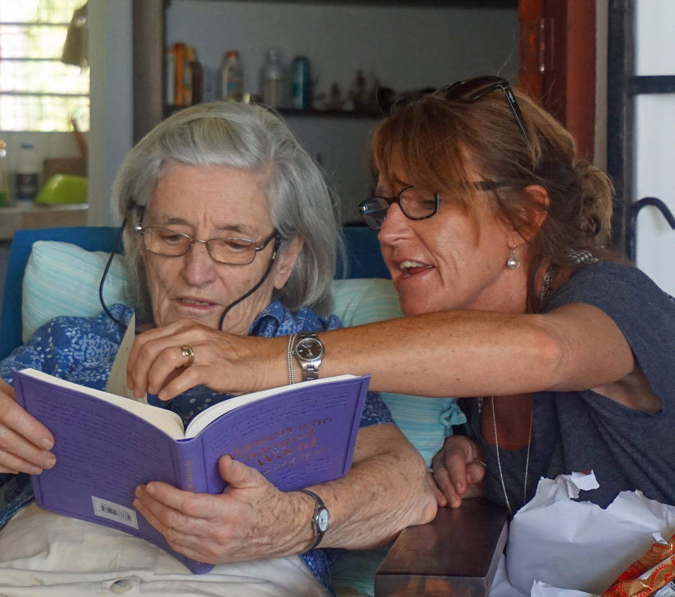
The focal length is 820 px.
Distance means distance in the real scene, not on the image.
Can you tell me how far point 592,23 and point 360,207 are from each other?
119 centimetres

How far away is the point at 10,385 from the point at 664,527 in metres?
1.13

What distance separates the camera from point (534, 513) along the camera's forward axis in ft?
4.30

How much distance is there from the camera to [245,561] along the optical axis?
1.33m

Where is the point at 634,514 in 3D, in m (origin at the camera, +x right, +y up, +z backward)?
(0.45, -0.32, -1.23)

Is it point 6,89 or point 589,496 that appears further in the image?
point 6,89

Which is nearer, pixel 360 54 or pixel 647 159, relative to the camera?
pixel 647 159

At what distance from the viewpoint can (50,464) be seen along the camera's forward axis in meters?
1.26

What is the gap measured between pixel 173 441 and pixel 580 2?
76.1 inches

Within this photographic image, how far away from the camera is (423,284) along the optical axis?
1.50m

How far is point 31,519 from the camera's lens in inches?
55.6

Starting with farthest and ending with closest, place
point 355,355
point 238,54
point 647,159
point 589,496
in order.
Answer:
1. point 238,54
2. point 647,159
3. point 589,496
4. point 355,355

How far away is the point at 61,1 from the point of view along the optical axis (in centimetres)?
573

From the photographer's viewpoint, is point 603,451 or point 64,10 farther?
point 64,10

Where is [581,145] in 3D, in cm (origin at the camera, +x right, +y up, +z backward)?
(71, 45, -239)

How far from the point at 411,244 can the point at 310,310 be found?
1.32ft

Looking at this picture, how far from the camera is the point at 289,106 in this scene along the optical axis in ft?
16.6

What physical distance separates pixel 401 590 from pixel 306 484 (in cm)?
25

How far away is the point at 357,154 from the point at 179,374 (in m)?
4.13

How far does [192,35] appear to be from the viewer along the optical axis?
495cm

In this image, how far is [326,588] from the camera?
4.79ft

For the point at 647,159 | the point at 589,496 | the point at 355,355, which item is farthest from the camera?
the point at 647,159

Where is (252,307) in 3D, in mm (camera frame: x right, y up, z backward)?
(-178, -19, -1712)
